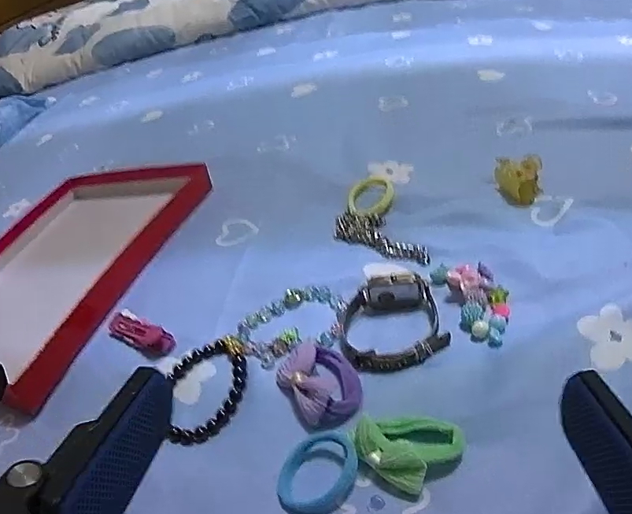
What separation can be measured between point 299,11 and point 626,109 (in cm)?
77.4

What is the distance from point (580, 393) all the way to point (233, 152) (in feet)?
1.562

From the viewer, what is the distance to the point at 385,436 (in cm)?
21.0

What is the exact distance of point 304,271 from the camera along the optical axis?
0.337 meters

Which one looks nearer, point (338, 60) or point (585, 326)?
point (585, 326)

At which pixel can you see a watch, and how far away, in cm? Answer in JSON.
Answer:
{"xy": [393, 320], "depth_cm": 28.3}

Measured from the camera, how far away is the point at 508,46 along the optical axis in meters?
0.623

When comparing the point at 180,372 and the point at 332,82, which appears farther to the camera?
the point at 332,82

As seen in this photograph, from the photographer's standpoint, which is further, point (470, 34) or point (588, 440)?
point (470, 34)

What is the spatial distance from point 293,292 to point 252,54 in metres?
0.651

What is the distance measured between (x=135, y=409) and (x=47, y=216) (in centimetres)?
49.4

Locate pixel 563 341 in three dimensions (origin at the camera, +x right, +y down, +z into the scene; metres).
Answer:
(0.128, 0.046, 0.228)

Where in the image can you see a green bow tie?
[408,446]

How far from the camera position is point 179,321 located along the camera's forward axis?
1.053ft

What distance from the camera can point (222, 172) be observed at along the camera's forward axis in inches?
19.20

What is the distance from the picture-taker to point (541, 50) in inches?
23.44

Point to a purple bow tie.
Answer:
(317, 383)

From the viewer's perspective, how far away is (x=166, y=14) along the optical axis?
101.8cm

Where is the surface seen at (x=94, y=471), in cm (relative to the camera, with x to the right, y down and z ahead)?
(-4.1, 4.0, 7.7)

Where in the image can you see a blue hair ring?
(316, 474)

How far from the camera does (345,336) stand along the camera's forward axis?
277 mm
